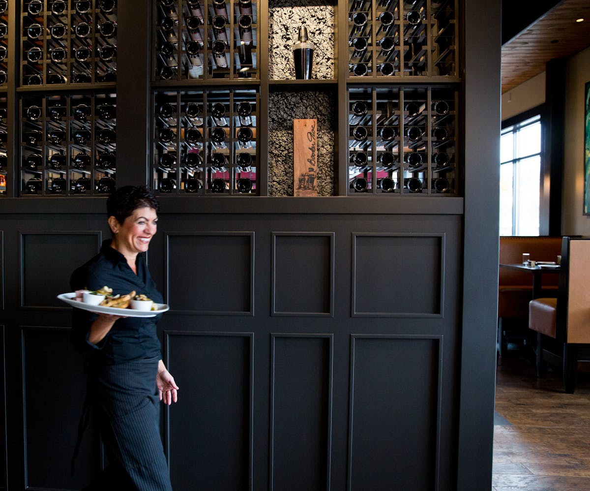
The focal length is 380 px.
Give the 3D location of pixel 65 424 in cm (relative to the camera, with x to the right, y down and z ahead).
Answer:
(-119, 93, 198)

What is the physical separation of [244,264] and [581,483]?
7.37 ft

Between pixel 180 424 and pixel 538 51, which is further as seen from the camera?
pixel 538 51

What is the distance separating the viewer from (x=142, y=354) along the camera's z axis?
1.39 metres

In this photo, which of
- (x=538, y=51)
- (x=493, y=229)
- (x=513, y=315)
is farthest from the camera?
(x=538, y=51)

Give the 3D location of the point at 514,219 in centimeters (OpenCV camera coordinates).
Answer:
(453, -53, 789)

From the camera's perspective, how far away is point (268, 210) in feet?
6.09

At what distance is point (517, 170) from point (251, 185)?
7416 millimetres

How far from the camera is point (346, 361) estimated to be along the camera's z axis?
73.5 inches

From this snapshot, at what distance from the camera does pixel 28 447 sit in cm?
200

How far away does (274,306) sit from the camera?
1.87 meters

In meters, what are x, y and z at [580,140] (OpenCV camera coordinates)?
(4.22, -1.54, 5.64)

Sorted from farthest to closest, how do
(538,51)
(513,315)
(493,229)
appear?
(538,51) → (513,315) → (493,229)

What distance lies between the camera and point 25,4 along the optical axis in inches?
80.5

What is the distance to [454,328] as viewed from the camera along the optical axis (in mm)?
1855

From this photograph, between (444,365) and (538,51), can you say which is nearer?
(444,365)

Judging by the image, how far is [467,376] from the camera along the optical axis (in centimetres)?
183

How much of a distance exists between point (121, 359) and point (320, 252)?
98 centimetres

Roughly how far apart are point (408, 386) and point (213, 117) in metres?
1.67

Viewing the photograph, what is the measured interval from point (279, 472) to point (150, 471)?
769mm

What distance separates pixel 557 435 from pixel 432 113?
240 cm

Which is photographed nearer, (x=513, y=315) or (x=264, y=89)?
(x=264, y=89)

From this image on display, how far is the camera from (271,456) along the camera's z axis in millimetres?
1876
